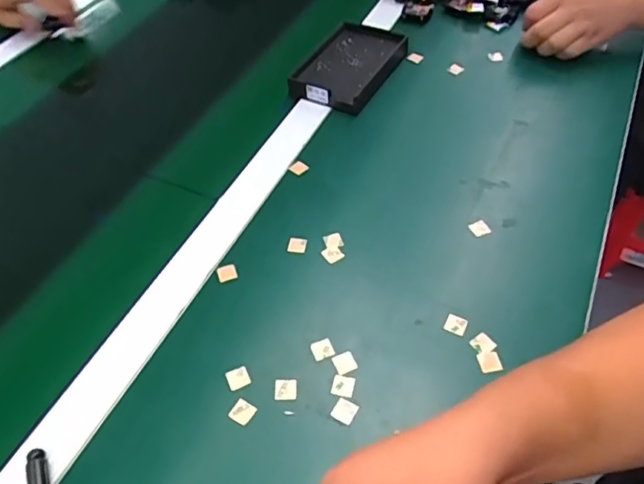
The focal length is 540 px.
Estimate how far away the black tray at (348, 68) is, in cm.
64.0
